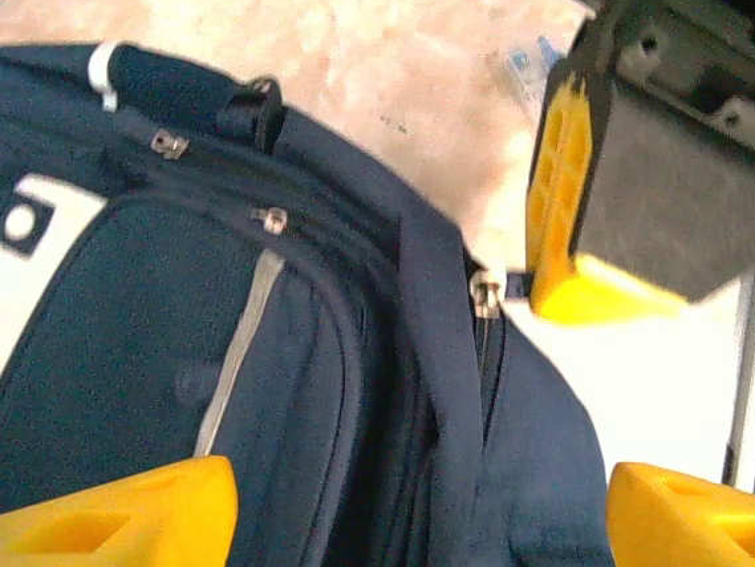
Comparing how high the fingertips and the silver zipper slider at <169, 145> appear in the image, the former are lower.
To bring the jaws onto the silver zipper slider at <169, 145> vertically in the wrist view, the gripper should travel 3 centimeters up.
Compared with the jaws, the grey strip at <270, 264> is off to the left.
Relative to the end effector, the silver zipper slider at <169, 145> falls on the left.
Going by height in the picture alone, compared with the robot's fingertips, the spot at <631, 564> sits lower.
